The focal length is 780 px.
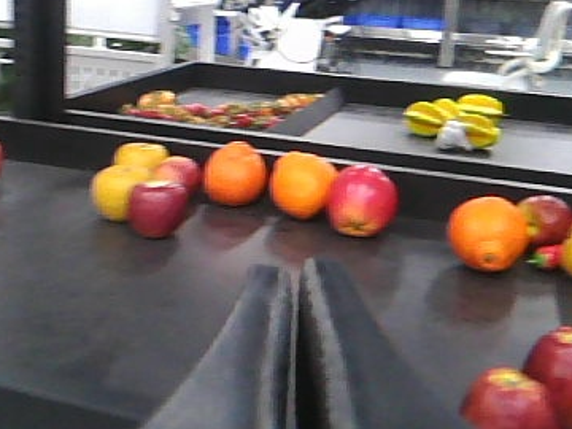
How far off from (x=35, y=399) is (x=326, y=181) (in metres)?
0.608

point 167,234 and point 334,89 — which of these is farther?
point 334,89

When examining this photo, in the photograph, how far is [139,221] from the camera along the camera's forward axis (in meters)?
1.010

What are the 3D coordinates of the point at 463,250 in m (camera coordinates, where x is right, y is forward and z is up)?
(0.214, 0.962, -0.042)

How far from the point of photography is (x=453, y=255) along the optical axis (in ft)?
3.378

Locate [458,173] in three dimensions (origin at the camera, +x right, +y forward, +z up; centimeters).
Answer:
(27.0, 122.9, 6.3)

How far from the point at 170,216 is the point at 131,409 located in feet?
1.606

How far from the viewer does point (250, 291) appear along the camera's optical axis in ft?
0.352

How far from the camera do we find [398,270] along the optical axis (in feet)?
3.165

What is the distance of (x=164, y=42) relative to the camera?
1971 mm

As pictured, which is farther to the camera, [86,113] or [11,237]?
[86,113]

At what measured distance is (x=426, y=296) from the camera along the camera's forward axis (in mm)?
901

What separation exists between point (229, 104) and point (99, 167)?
0.533 m

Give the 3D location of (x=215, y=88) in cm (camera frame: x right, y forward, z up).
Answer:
(-18.8, 207.0, 33.5)

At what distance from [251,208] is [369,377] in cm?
107.8

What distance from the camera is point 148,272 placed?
3.004ft

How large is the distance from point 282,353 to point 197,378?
11mm

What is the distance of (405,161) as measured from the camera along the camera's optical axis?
1245mm

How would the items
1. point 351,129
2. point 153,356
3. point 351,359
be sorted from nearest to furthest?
point 351,359, point 153,356, point 351,129

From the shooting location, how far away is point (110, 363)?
72.5 centimetres

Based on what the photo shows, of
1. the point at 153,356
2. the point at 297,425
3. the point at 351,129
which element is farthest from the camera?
the point at 351,129

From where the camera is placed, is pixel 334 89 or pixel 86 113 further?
pixel 334 89

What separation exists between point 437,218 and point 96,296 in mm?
520
